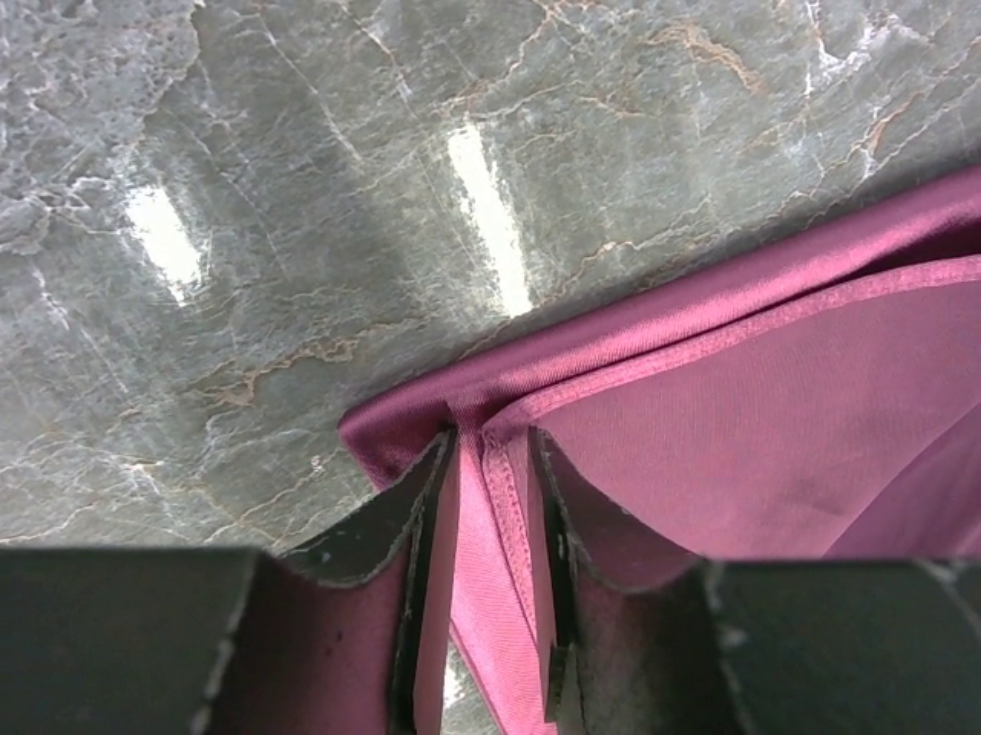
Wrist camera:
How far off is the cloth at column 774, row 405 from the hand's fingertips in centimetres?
Around 8.6 cm.

